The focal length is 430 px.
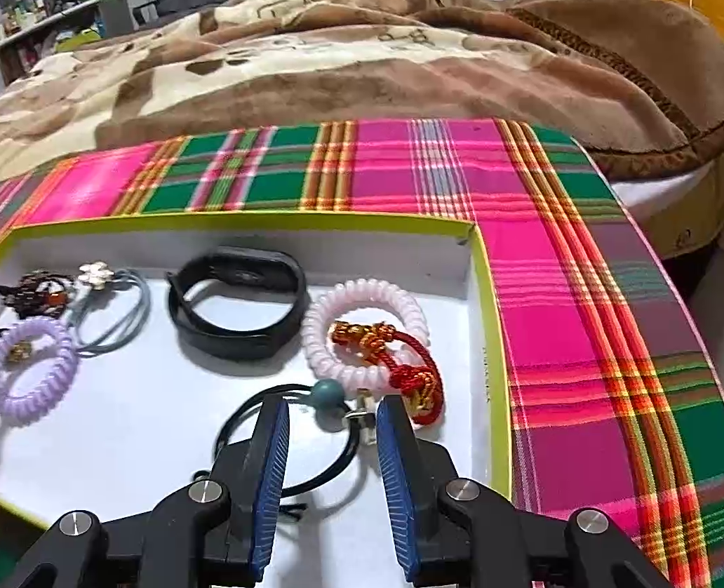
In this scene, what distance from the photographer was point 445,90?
52.0 centimetres

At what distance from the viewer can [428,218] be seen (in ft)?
0.60

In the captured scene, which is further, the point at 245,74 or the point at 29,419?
the point at 245,74

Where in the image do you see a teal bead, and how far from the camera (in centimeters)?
[331,393], 15.0 centimeters

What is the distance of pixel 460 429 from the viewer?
14.9cm

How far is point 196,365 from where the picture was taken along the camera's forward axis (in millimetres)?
172

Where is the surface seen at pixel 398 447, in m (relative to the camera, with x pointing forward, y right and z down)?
(0.095, 0.009, 0.035)

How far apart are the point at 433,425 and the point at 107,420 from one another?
133 millimetres

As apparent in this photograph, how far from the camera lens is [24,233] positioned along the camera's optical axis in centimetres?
21.2

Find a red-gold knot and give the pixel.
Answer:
(403, 363)

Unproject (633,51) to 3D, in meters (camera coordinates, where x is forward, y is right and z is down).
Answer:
(0.537, 0.468, -0.407)

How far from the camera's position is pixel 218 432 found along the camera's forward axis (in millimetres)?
150

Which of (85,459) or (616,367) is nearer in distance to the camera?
(85,459)

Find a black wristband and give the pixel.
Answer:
(235,307)

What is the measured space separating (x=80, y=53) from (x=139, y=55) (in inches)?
20.94

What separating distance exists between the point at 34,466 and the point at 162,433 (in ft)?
0.22

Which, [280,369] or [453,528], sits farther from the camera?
[280,369]

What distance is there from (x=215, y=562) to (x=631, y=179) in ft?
1.93

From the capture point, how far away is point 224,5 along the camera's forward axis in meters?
1.08

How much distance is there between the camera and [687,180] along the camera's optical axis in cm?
46.5

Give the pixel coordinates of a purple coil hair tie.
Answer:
[31,370]

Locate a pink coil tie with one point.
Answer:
(333, 314)
